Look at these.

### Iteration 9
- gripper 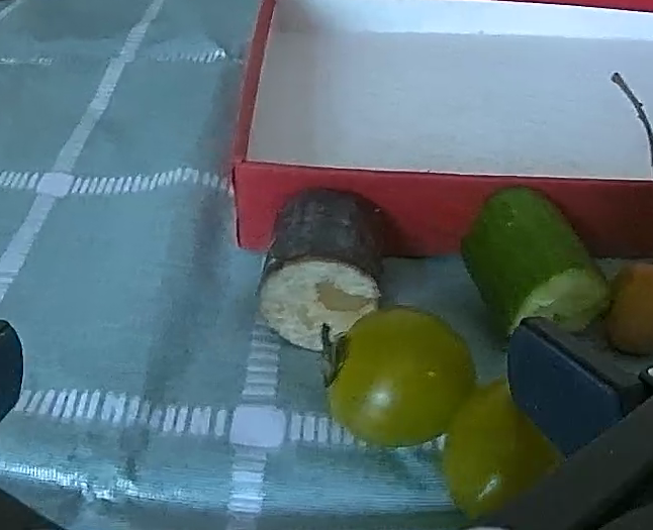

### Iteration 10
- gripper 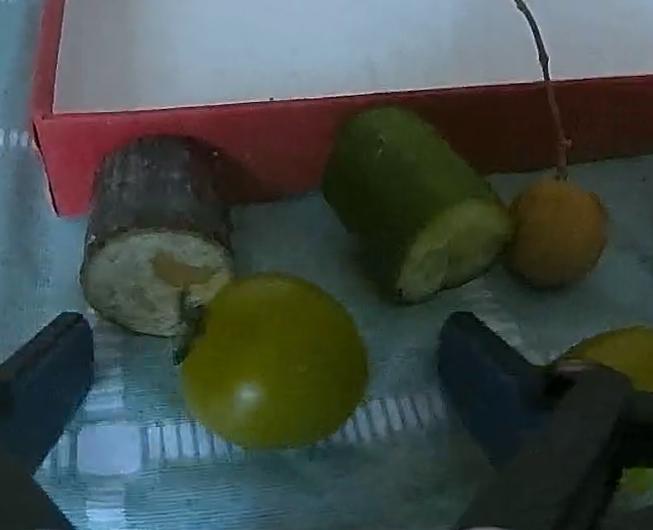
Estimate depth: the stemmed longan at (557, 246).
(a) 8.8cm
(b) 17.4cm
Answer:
(b) 17.4cm
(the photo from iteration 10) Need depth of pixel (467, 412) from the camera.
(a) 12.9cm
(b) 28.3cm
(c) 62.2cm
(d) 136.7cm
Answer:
(a) 12.9cm
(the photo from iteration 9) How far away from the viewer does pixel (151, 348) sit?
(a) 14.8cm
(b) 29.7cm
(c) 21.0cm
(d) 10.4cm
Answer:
(c) 21.0cm
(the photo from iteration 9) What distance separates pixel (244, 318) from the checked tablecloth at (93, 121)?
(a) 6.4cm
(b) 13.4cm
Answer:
(b) 13.4cm
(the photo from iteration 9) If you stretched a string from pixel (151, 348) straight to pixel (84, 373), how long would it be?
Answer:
2.0cm
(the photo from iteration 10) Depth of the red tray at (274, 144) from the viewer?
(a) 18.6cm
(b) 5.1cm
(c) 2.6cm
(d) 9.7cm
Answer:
(a) 18.6cm
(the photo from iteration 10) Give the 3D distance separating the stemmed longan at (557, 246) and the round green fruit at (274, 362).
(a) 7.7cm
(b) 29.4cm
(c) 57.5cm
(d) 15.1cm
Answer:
(a) 7.7cm
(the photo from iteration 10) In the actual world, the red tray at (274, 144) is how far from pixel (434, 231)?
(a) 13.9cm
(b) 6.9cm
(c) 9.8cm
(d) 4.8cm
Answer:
(d) 4.8cm
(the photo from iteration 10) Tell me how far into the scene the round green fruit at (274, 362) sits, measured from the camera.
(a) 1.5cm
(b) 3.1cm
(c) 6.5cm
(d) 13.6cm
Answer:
(d) 13.6cm
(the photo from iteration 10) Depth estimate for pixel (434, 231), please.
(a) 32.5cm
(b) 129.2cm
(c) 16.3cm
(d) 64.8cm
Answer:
(c) 16.3cm
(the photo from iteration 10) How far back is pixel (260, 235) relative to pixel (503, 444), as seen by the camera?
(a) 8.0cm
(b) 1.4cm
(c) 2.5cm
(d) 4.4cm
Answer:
(a) 8.0cm
